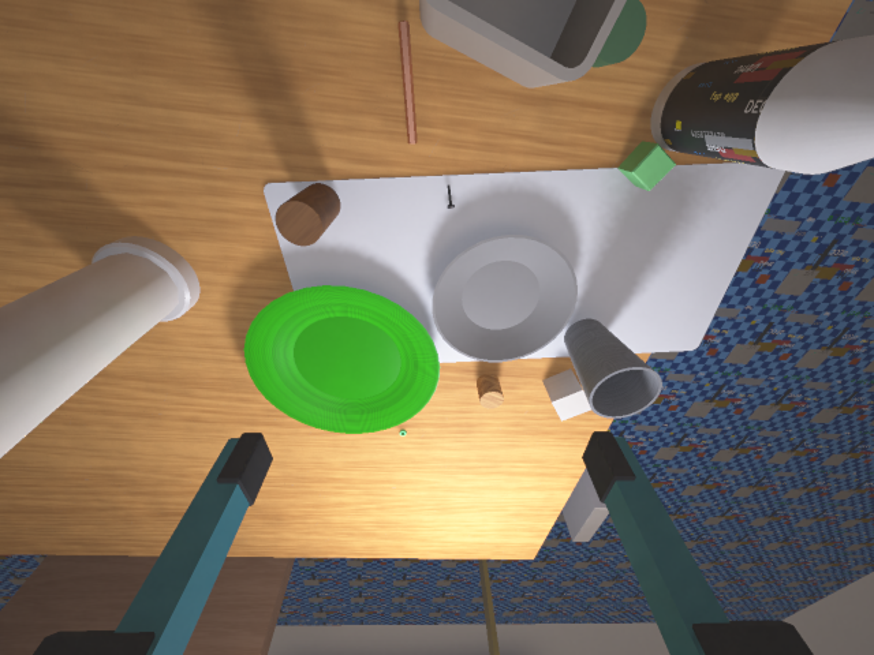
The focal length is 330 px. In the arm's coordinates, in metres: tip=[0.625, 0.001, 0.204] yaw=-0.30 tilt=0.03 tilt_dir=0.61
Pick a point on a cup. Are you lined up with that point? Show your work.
Cup: at (605, 360)
Where the gripper would land: (425, 208)
Gap right in the picture ≈ 0.179 m
Gap up in the picture ≈ -0.126 m
Picture right, in the arm's axes = (cos(yaw), sin(yaw)) = (cos(-0.30), sin(-0.30)) = (0.955, -0.296)
Picture up, in the arm's axes = (-sin(yaw), cos(yaw)) = (0.296, 0.955)
Move = gap right · picture right + gap up · picture up = 0.179 · (0.955, -0.296) + (-0.126) · (0.296, 0.955) = (0.134, -0.173) m
Target = tip + move = (0.625, 0.001) + (0.134, -0.173) = (0.759, -0.172) m
Length of the move = √(0.134² + (-0.173)²) = 0.219 m
Lined up (within 0.02 m)? 0.219 ≥ 0.02, so no
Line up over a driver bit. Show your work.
Driver bit: at (407, 81)
Where the gripper would land: (425, 208)
Gap right in the picture ≈ -0.015 m
Gap up in the picture ≈ 0.101 m
Picture right, in the arm's axes = (cos(yaw), sin(yaw)) = (cos(-0.30), sin(-0.30)) = (0.955, -0.296)
Picture up, in the arm's axes = (-sin(yaw), cos(yaw)) = (0.296, 0.955)
Move = gap right · picture right + gap up · picture up = -0.015 · (0.955, -0.296) + 0.101 · (0.296, 0.955) = (0.016, 0.101) m
Target = tip + move = (0.625, 0.001) + (0.016, 0.101) = (0.641, 0.102) m
Length of the move = √(0.016² + 0.101²) = 0.102 m
Lined up to begin with (within 0.02 m)? 0.102 ≥ 0.02, so no
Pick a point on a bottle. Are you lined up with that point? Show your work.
Bottle: at (774, 108)
Where the gripper would land: (425, 208)
Gap right in the picture ≈ 0.197 m
Gap up in the picture ≈ 0.086 m
Picture right, in the arm's axes = (cos(yaw), sin(yaw)) = (cos(-0.30), sin(-0.30)) = (0.955, -0.296)
Picture up, in the arm's axes = (-sin(yaw), cos(yaw)) = (0.296, 0.955)
Move = gap right · picture right + gap up · picture up = 0.197 · (0.955, -0.296) + 0.086 · (0.296, 0.955) = (0.214, 0.024) m
Target = tip + move = (0.625, 0.001) + (0.214, 0.024) = (0.839, 0.025) m
Length of the move = √(0.214² + 0.024²) = 0.215 m
Lined up (within 0.02 m)? 0.215 ≥ 0.02, so no
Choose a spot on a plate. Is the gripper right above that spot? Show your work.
Plate: at (504, 298)
Where the gripper would land: (425, 208)
Gap right in the picture ≈ 0.090 m
Gap up in the picture ≈ -0.098 m
Picture right, in the arm's axes = (cos(yaw), sin(yaw)) = (cos(-0.30), sin(-0.30)) = (0.955, -0.296)
Picture up, in the arm's axes = (-sin(yaw), cos(yaw)) = (0.296, 0.955)
Move = gap right · picture right + gap up · picture up = 0.090 · (0.955, -0.296) + (-0.098) · (0.296, 0.955) = (0.057, -0.120) m
Target = tip + move = (0.625, 0.001) + (0.057, -0.120) = (0.682, -0.119) m
Length of the move = √(0.057² + (-0.120)²) = 0.133 m
Lined up (within 0.02 m)? 0.133 ≥ 0.02, so no
